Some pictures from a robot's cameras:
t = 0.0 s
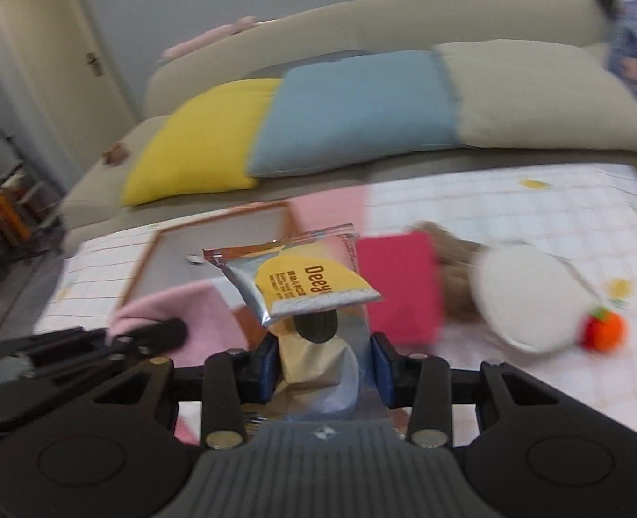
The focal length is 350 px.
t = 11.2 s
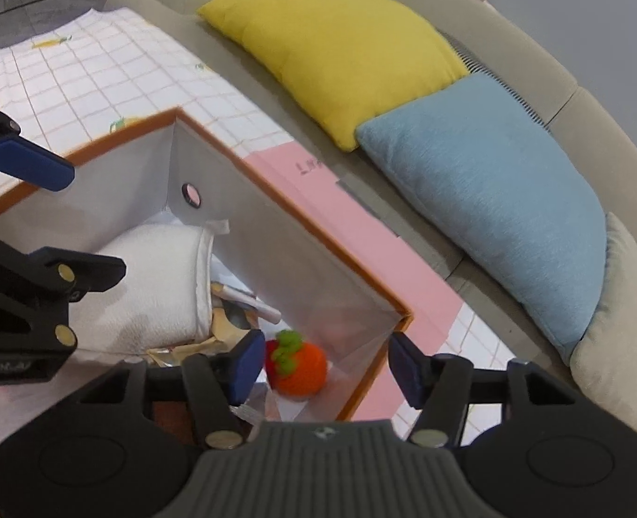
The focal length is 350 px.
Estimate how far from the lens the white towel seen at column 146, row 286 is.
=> In camera coordinates, the white towel seen at column 146, row 286 has a depth of 181 mm.
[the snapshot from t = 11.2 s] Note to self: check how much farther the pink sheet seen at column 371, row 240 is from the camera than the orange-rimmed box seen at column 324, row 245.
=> The offset in depth of the pink sheet seen at column 371, row 240 relative to the orange-rimmed box seen at column 324, row 245 is 169 mm.
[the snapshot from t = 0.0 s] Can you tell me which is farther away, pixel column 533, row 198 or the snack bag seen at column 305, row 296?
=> Of pixel column 533, row 198 and the snack bag seen at column 305, row 296, the camera is farther from pixel column 533, row 198.
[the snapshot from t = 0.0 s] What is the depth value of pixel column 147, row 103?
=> Along the camera's viewing axis, pixel column 147, row 103 is 1272 mm out.
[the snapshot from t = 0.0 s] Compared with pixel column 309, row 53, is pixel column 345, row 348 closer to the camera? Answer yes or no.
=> Yes
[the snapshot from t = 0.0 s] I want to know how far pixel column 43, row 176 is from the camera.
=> Relative to the camera, pixel column 43, row 176 sits at a depth of 1805 mm.
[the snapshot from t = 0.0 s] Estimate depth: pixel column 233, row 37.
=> Along the camera's viewing axis, pixel column 233, row 37 is 1116 mm out.
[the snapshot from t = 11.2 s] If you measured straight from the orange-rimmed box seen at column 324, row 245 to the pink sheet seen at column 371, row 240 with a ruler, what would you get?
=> The actual distance between the orange-rimmed box seen at column 324, row 245 and the pink sheet seen at column 371, row 240 is close to 177 mm.
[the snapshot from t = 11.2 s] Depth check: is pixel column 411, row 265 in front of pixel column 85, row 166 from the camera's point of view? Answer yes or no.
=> No
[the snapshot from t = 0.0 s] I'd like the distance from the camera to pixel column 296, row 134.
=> The distance from the camera to pixel column 296, row 134 is 613 mm.
